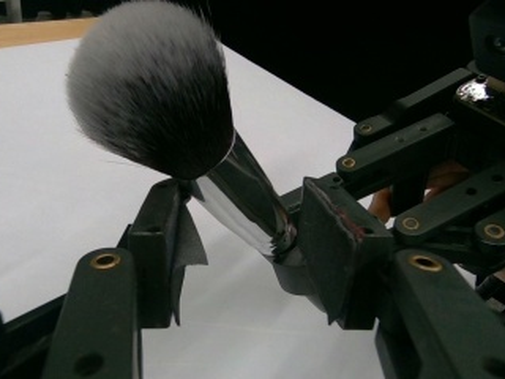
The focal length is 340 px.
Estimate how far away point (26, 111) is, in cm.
29.9
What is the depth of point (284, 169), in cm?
34.5
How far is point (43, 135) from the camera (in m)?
0.284
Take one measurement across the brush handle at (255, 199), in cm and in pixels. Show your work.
Physical span ≈ 1.9 cm
Edge pixels: (229, 227), (270, 184)
Apparent span = √((270 - 229)² + (227 - 184)²) = 59 px
